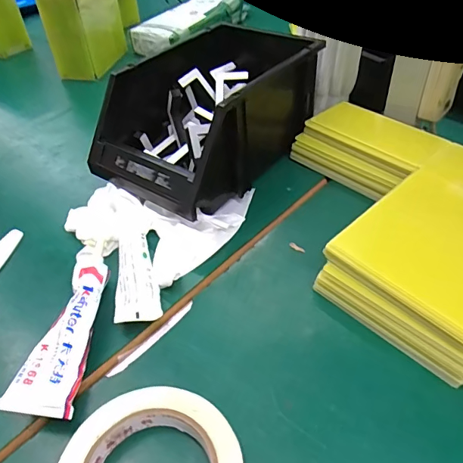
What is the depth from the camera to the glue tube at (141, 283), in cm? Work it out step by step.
Edges: (134, 232), (139, 321)
True size parallel to the image plane ≈ 8.3 cm
Size in pixels = sqrt((139 - 134)^2 + (321 - 232)^2) = 89 px
Focal length ≈ 430 px
Distance from the camera = focal length * true size / size in pixels = 430 * 8.3 / 89 = 40.1 cm
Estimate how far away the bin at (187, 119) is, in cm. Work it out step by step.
Edges: (99, 113), (313, 113)
True size parallel to the image plane ≈ 25.3 cm
Size in pixels = 313 - 99 = 214 px
Distance from the camera = focal length * true size / size in pixels = 430 * 25.3 / 214 = 50.8 cm
